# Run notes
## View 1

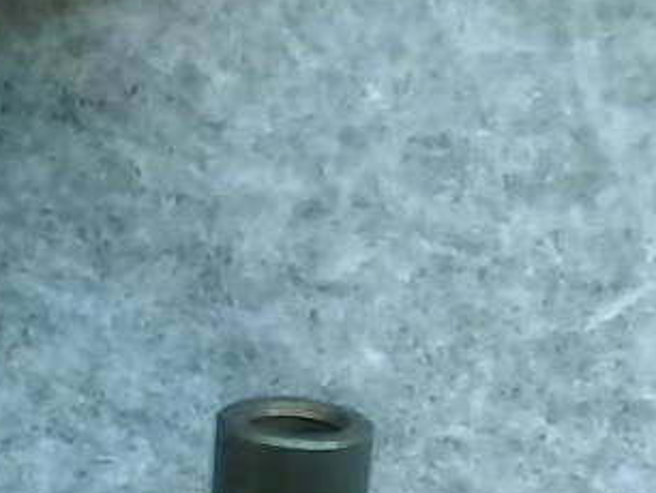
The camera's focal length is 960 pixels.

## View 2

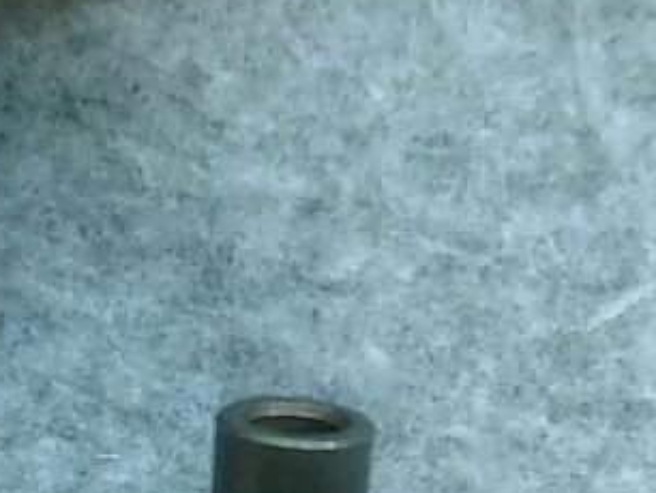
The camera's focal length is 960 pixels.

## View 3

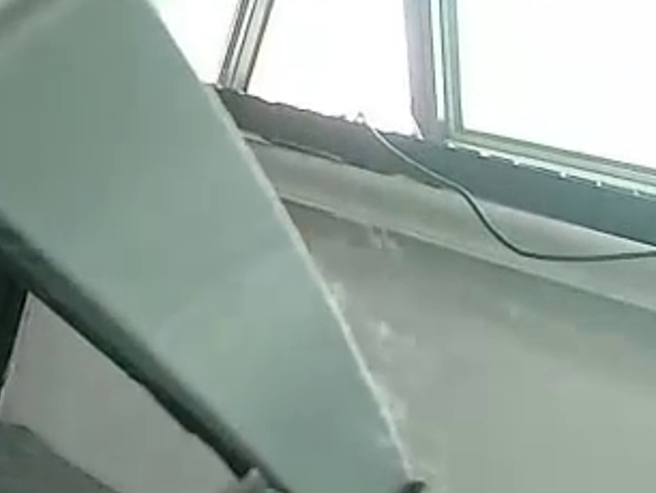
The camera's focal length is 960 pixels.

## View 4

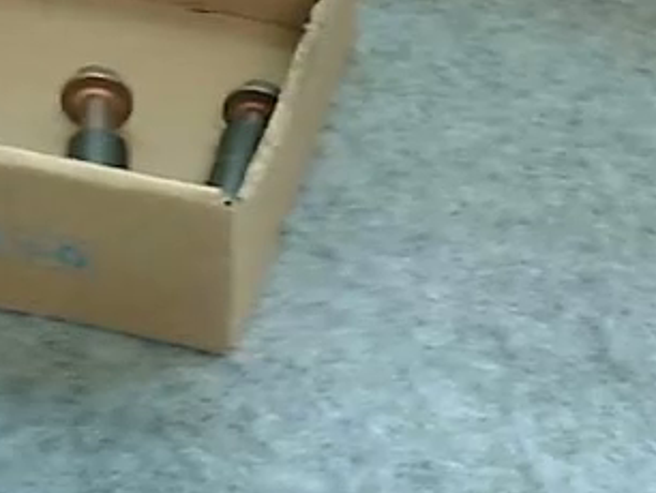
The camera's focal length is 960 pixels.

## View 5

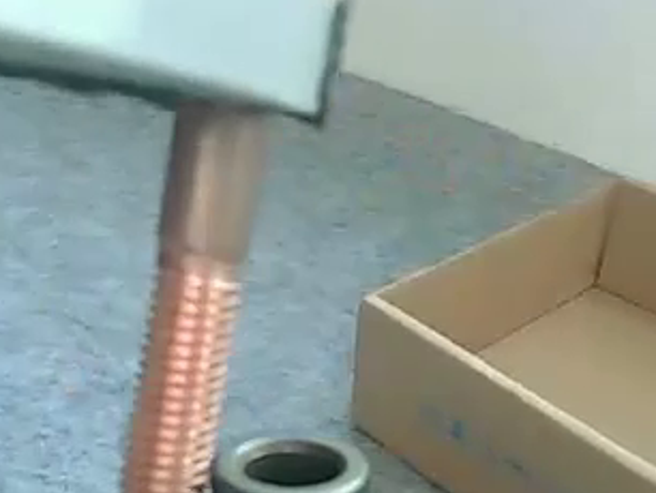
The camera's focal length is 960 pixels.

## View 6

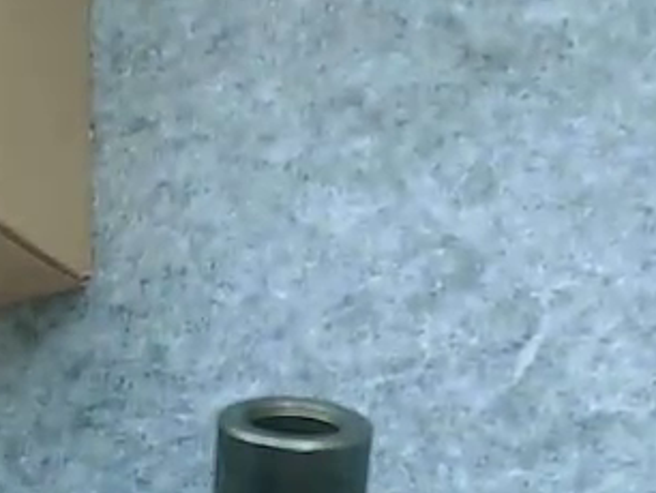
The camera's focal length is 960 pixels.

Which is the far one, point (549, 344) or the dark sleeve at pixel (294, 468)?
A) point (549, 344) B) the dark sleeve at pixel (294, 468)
A
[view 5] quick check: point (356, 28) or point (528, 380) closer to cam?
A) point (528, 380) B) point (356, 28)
A
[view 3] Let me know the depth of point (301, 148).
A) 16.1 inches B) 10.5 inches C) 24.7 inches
C
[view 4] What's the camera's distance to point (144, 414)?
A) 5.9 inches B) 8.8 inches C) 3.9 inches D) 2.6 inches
B
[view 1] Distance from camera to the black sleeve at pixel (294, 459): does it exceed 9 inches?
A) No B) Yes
A
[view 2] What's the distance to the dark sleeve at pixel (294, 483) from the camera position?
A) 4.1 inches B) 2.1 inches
A
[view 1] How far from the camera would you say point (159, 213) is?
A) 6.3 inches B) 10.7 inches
A
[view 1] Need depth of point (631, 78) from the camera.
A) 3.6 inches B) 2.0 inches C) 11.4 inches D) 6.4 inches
D
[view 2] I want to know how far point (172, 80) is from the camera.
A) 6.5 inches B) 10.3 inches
A
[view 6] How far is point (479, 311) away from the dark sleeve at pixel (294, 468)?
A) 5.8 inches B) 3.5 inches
B
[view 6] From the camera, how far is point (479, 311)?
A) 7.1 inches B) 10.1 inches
A
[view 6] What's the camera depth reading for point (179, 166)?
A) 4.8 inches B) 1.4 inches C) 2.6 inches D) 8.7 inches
D
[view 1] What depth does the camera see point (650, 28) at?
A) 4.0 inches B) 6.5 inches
B
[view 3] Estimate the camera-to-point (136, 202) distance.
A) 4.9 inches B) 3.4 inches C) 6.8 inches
B
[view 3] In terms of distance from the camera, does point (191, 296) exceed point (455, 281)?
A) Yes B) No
B
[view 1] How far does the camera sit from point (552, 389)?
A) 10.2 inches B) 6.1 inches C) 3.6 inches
B
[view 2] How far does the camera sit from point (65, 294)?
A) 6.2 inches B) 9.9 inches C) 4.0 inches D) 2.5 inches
A
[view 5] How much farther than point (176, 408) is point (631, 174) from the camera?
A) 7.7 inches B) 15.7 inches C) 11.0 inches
B
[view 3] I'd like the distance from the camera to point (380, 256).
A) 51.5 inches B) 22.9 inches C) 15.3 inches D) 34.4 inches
B
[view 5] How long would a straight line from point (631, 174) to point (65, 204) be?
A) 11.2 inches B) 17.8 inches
A
